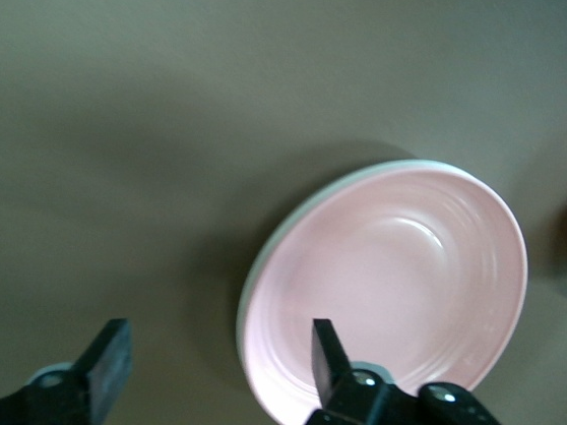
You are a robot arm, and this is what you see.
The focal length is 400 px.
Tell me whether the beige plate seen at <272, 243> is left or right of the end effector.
Right
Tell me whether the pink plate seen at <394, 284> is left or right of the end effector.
Right
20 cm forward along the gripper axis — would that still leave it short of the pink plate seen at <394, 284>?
No
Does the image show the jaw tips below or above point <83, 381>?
Above
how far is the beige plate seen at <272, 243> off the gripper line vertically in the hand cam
2.4 cm up
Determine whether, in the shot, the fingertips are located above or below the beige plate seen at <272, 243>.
Below
